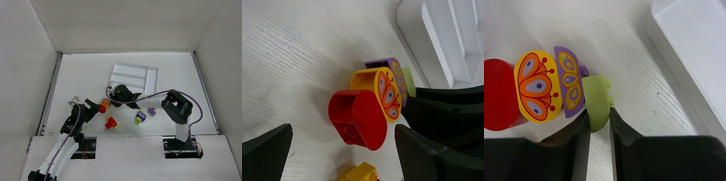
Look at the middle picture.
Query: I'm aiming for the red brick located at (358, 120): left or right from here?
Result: Right!
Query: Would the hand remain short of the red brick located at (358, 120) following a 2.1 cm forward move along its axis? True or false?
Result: false
